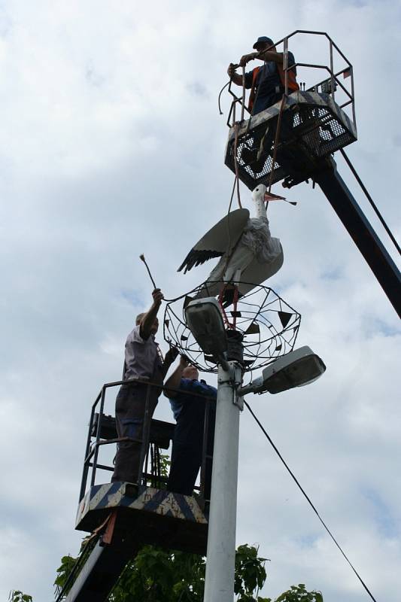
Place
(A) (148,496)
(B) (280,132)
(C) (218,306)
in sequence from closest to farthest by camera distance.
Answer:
(C) (218,306) → (A) (148,496) → (B) (280,132)

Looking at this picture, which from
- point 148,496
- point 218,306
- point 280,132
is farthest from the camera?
point 280,132

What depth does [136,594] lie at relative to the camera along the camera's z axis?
36.4 ft

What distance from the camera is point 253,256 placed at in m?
7.49

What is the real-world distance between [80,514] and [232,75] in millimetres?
6562

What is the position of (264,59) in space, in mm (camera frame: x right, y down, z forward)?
(886, -3351, 10828)

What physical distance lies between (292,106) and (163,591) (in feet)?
22.6

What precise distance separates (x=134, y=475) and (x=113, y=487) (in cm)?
25

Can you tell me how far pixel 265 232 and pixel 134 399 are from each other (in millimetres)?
2033

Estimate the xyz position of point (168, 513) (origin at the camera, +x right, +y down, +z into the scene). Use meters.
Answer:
(-0.28, 1.91, 7.02)

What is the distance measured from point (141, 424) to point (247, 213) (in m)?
2.20

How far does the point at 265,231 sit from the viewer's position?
298 inches

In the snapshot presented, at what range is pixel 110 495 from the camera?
687 centimetres

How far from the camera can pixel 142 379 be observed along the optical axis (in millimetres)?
7352

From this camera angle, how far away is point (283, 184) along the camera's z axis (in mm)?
11594

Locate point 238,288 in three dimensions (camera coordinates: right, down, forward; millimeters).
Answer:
(349, -115, 7258)

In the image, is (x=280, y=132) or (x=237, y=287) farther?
(x=280, y=132)

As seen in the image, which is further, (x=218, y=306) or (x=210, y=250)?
(x=210, y=250)

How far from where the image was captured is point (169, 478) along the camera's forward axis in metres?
7.45

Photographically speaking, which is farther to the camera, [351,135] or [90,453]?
[351,135]

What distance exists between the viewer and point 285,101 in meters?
10.0

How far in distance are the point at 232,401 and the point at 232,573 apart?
4.26 feet

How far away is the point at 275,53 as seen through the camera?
35.1 ft
